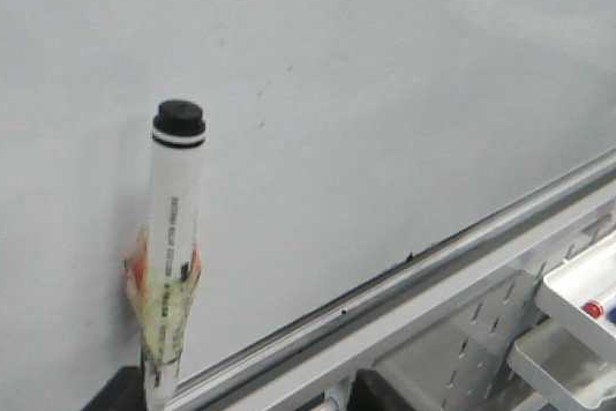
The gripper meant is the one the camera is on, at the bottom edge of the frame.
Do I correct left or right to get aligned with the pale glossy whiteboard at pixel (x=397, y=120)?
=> Right
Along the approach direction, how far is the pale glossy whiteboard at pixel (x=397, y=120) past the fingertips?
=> 15.2 centimeters
